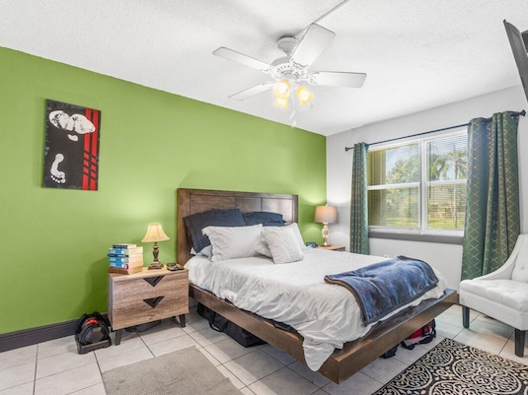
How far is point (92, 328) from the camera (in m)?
2.479
